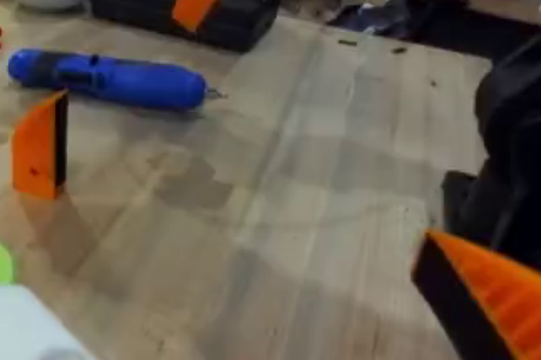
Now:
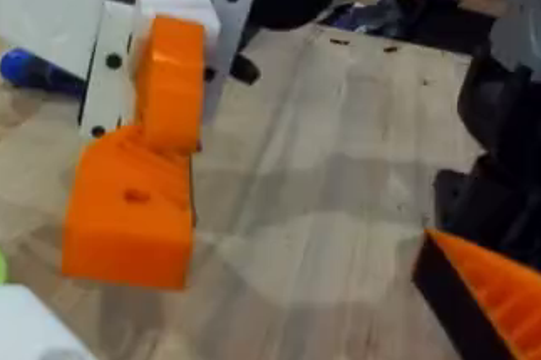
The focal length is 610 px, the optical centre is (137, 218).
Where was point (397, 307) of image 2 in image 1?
[402, 309]
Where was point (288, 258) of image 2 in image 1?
[294, 260]
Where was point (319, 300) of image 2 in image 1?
[324, 302]
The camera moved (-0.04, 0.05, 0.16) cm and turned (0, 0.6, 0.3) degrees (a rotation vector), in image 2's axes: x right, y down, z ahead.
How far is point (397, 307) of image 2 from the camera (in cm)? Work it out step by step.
Same point in image 1: (402, 309)
Lens distortion: small
Corrected for the turn = (402, 309) rotated by (0, -0.6, -0.3) degrees = (395, 307)
Disparity in x = 395 - 397 = -2 px, too small to triangulate
Depth by eye ≈ 42.3 cm
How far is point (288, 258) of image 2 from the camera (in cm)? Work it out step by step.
Same point in image 1: (294, 260)
Lens distortion: small
Corrected for the turn = (294, 260) rotated by (0, -0.6, -0.3) degrees = (287, 259)
Disparity in x = 287 - 288 = -1 px, too small to triangulate
Depth by eye ≈ 45.5 cm
